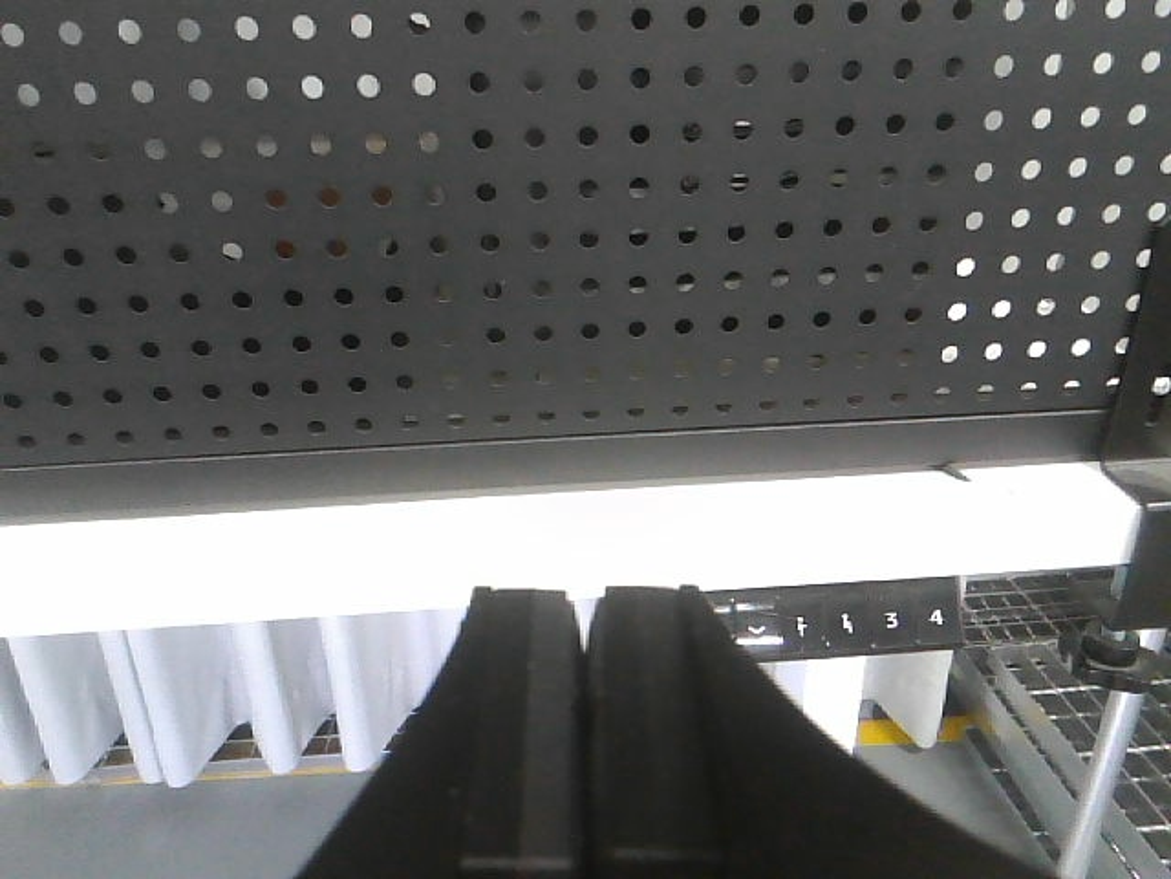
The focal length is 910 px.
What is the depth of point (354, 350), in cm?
30.1
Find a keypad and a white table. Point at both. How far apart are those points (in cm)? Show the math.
Keypad: at (844, 621), depth ≈ 32.6 cm
White table: at (275, 541), depth ≈ 31.9 cm
Offset in the image plane ≈ 20.3 cm
Depth offset = 32.6 − 31.9 = 0.7 cm
Distance = √(offset in the image plane² + depth offset²) = √(20.3² + 0.7²) = 20.3 cm
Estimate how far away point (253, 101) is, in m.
0.263
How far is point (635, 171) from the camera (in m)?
0.280
